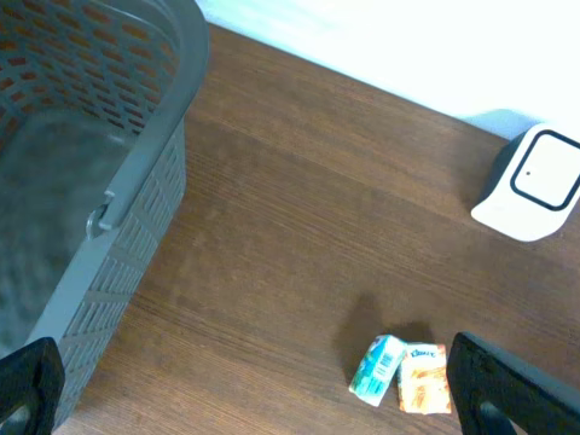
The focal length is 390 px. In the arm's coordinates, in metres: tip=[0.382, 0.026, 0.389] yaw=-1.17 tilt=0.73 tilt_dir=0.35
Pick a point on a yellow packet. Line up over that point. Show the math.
Yellow packet: pixel (424, 392)
Going straight down, the gripper lands at: (241, 334)
Gap right in the picture ≈ 0.213 m
Gap up in the picture ≈ -0.063 m
Picture right, in the arm's axes = (cos(yaw), sin(yaw)) = (cos(-1.17), sin(-1.17)) = (0.390, -0.921)
Picture up, in the arm's axes = (-sin(yaw), cos(yaw)) = (0.921, 0.390)
Move = gap right · picture right + gap up · picture up = 0.213 · (0.390, -0.921) + (-0.063) · (0.921, 0.390) = (0.025, -0.221) m
New position = tip + move = (0.382, 0.026) + (0.025, -0.221) = (0.407, -0.195) m
Distance to move = √(0.025² + (-0.221)²) = 0.222 m
Lined up already (within 0.02 m)? 0.222 ≥ 0.02, so no
